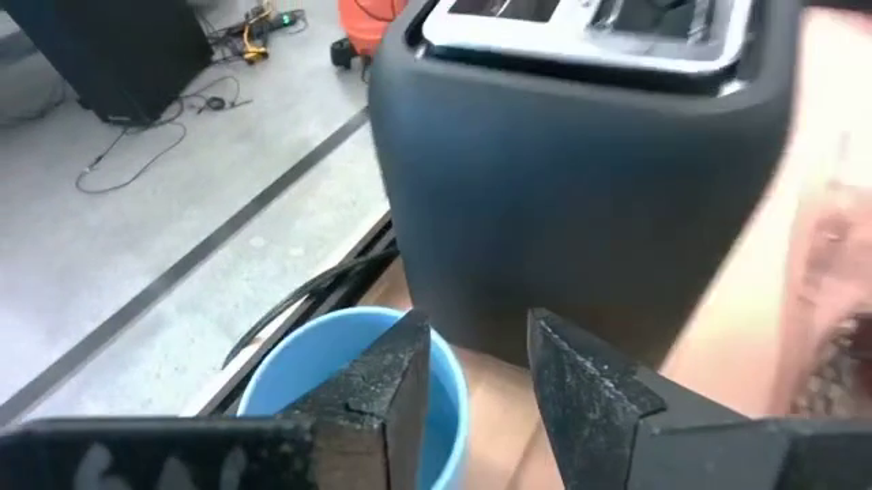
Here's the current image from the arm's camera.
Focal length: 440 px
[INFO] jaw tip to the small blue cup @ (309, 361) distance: 9cm
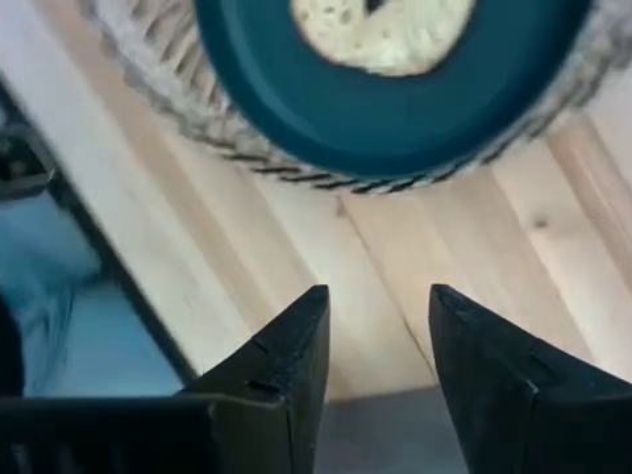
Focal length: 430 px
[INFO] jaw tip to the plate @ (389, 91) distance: 17cm
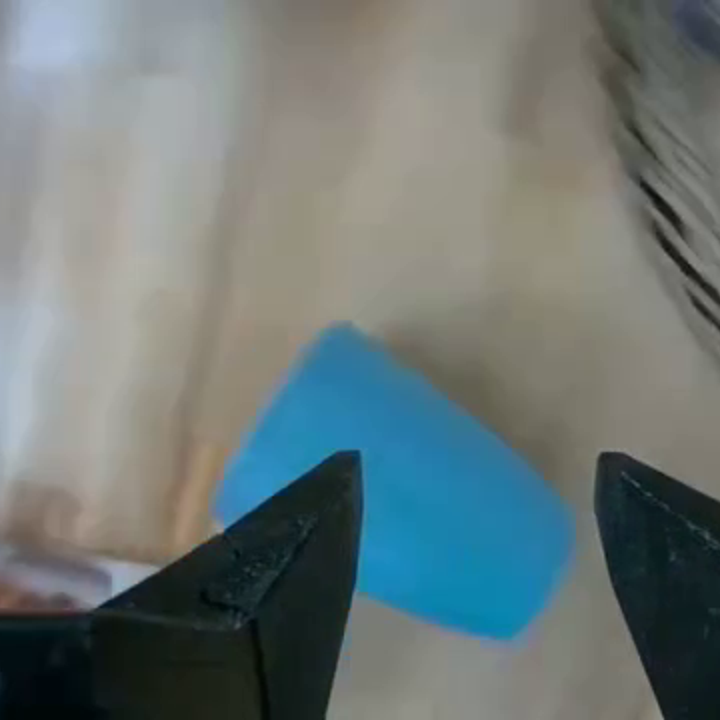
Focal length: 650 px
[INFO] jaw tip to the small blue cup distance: 9cm
